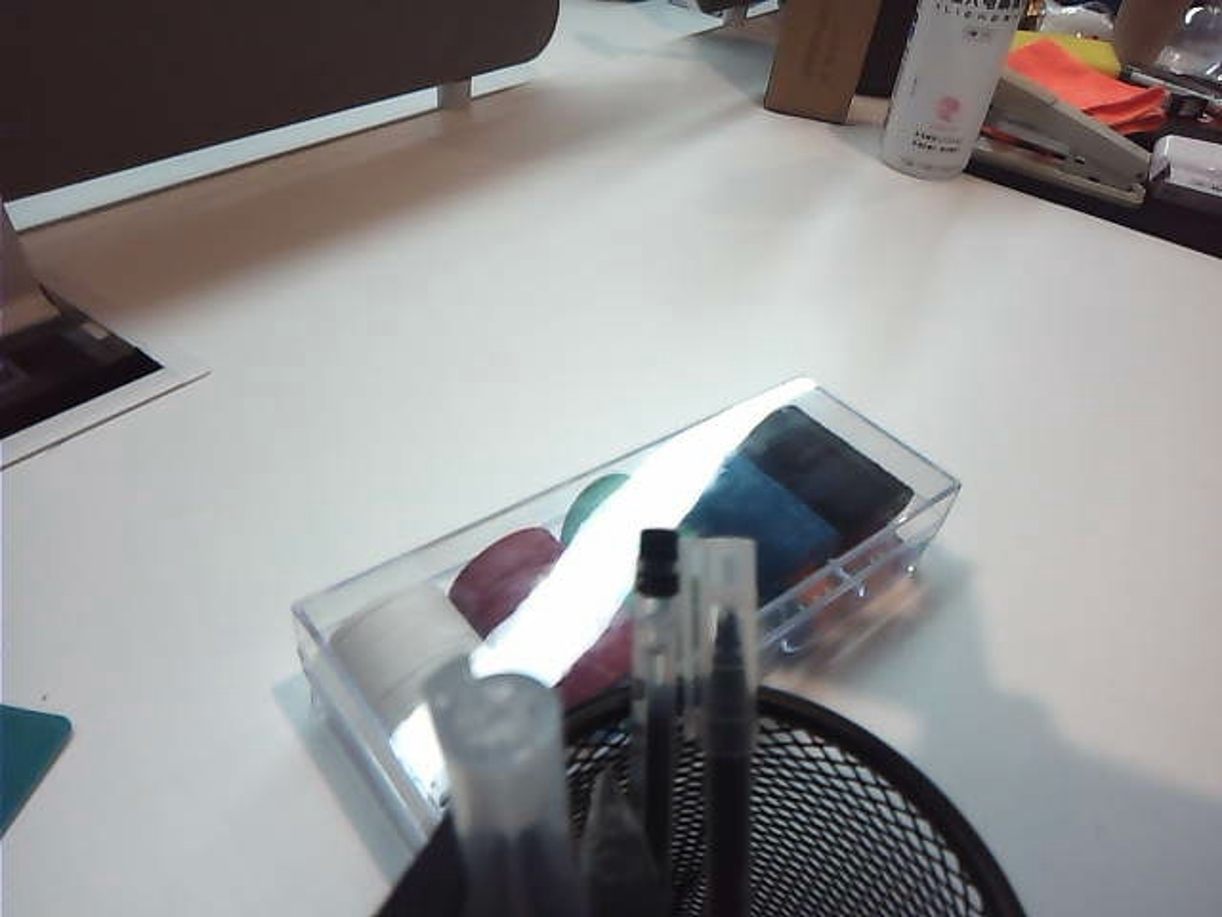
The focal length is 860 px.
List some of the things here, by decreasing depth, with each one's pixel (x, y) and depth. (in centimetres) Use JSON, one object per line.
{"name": "pen", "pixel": [1173, 83], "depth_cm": 86.0}
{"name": "orange cloth", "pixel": [1123, 107], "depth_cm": 69.5}
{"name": "brown cardboard box", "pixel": [818, 65], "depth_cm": 66.8}
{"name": "stapler", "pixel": [1030, 130], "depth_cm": 63.4}
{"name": "white spray can", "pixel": [955, 52], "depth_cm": 56.3}
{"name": "clear plastic box", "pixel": [841, 512], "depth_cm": 29.2}
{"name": "teal card", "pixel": [31, 742], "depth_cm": 23.0}
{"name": "black mesh pen holder", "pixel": [842, 824], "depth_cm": 15.7}
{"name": "pen", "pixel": [728, 585], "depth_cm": 14.7}
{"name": "pen", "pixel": [694, 639], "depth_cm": 14.5}
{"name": "pen", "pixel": [653, 610], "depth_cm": 14.4}

